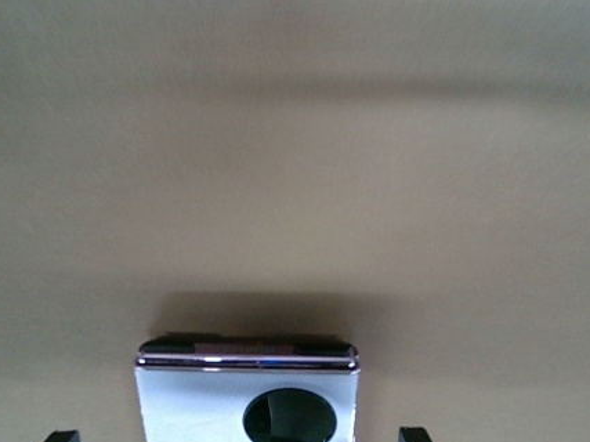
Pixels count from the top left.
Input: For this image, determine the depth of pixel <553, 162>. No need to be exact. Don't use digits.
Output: fifteen centimetres
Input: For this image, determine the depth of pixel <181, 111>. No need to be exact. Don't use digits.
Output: fourteen centimetres
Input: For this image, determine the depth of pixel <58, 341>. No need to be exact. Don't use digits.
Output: eighteen centimetres
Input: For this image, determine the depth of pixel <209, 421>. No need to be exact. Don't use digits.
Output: eighteen centimetres
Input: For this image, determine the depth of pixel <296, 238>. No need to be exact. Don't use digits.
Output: sixteen centimetres
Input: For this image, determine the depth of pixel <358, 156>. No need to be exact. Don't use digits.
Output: fifteen centimetres
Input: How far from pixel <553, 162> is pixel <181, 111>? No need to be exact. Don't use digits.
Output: ten centimetres
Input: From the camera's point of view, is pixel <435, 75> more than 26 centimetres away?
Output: nope
